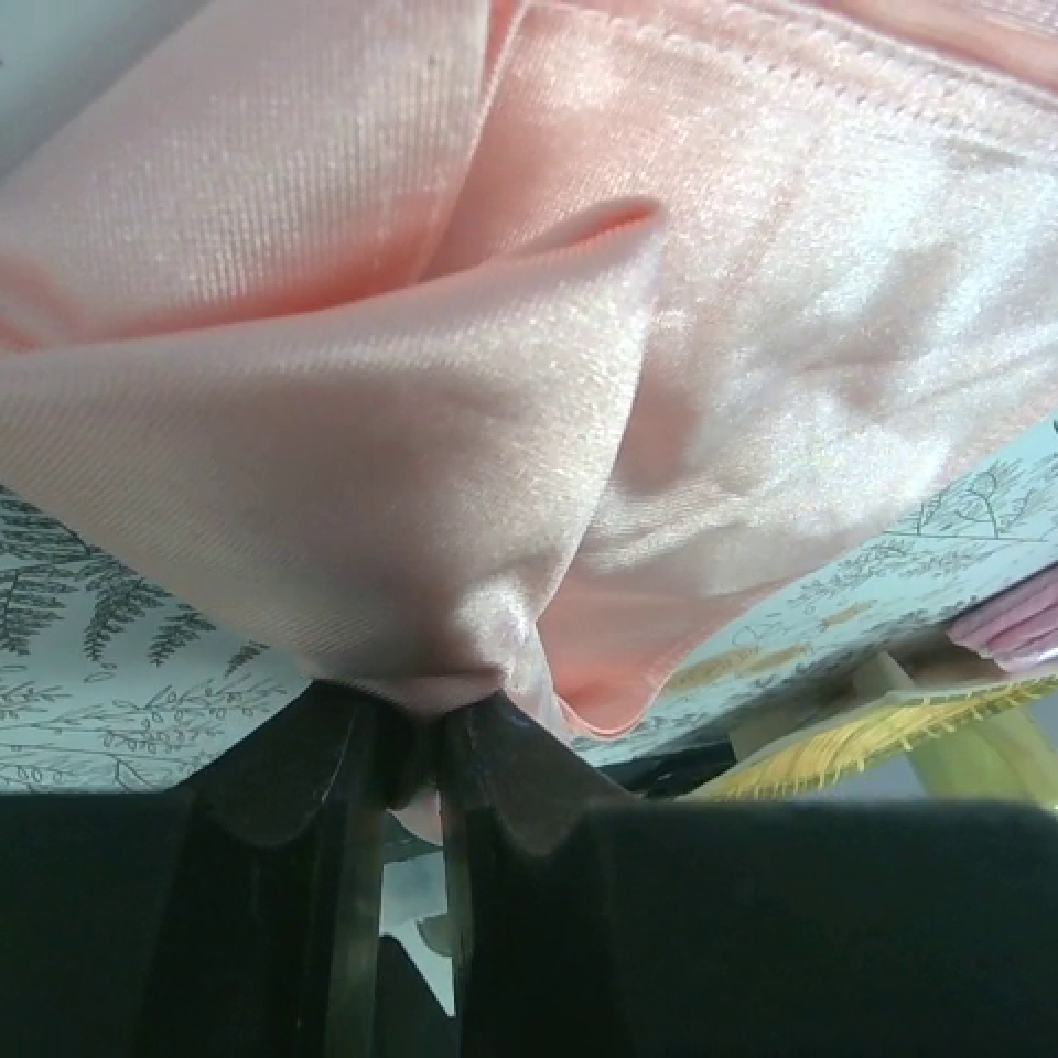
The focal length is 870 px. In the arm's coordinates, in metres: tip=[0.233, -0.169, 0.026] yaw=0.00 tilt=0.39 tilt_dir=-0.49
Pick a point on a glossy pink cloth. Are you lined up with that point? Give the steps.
Glossy pink cloth: pixel (472, 340)
Going straight down, the gripper lands at: (385, 574)
Offset right in the picture ≈ 0.007 m
Offset up in the picture ≈ 0.073 m
Picture right, in the arm's axes = (cos(yaw), sin(yaw)) = (cos(0.00), sin(0.00)) = (1.000, 0.000)
Picture up, in the arm's axes = (-sin(yaw), cos(yaw)) = (0.000, 1.000)
Move = offset right × picture right + offset up × picture up = 0.007 × (1.000, 0.000) + 0.073 × (0.000, 1.000) = (0.007, 0.073) m
Goal = tip + move = (0.233, -0.169) + (0.007, 0.073) = (0.240, -0.096) m
Length of the move = √(0.007² + 0.073²) = 0.073 m
Lined up (within 0.02 m)? 0.073 ≥ 0.02, so no
